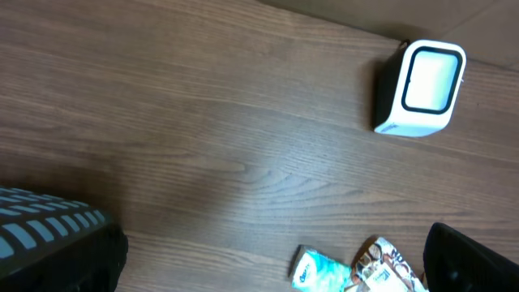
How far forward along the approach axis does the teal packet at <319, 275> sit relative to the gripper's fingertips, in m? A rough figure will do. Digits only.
0.18
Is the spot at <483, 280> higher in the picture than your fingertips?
no
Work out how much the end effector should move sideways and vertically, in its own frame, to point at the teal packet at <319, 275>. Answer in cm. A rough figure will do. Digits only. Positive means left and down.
[-8, 25]
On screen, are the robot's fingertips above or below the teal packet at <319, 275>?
above
